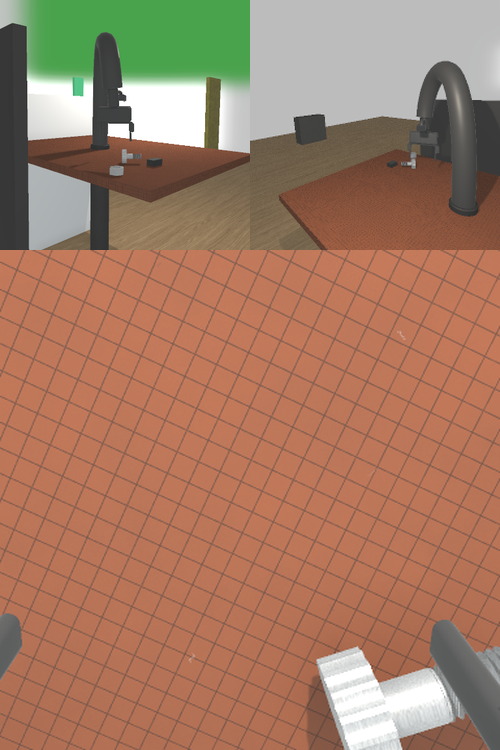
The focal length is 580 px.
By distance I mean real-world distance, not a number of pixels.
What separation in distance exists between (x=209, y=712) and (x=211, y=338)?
0.482 feet

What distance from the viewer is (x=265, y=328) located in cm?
21.5

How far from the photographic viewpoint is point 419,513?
0.743 ft

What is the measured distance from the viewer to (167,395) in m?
0.215

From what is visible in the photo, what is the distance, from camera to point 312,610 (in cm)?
22.9

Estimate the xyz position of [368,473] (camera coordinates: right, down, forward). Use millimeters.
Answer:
(45, -10, 223)

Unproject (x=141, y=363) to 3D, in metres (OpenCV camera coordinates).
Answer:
(-0.041, -0.051, 0.213)

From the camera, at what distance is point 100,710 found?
229 mm

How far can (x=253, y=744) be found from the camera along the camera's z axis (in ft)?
0.768

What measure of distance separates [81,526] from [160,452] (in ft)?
0.138

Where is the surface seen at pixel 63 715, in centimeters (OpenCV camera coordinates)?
(-7.5, 8.7, 22.8)

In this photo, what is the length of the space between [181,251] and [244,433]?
0.070 m

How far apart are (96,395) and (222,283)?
0.062 meters

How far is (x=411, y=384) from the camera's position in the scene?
0.723 ft

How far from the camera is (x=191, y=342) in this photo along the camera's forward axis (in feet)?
0.701

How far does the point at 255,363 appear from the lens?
0.216 meters
